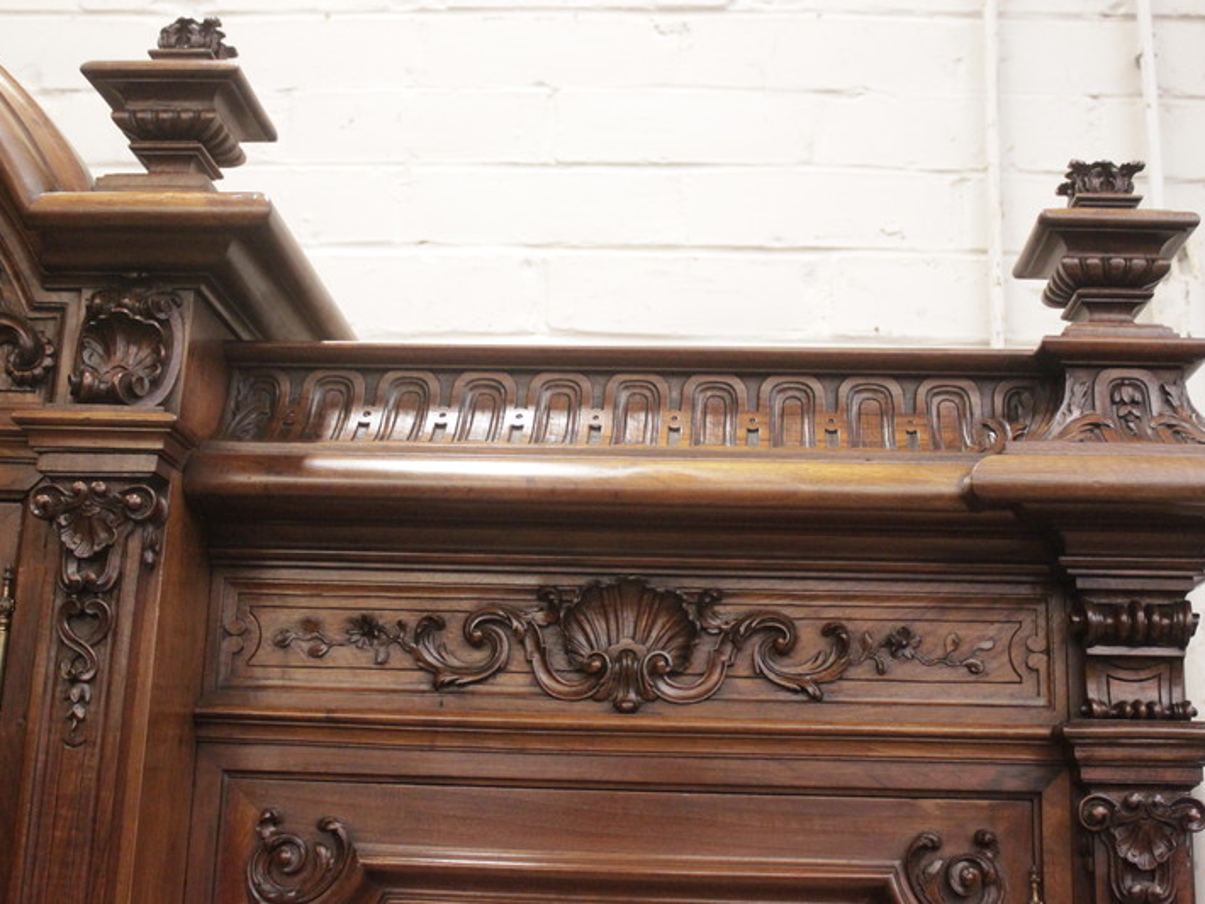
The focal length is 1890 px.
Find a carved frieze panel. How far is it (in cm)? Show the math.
Location: (638, 407)
Endpoints: (231, 407), (1046, 414)
Apparent span = sqrt((1046 - 231)^2 + (414 - 407)^2) = 815 px
True span ≈ 55.9 cm
Depth = focal length * true span / apparent span = 1890 * 55.9 / 815 = 129.6 cm
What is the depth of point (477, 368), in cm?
131.7
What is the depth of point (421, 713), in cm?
125.5
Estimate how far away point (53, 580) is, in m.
1.204
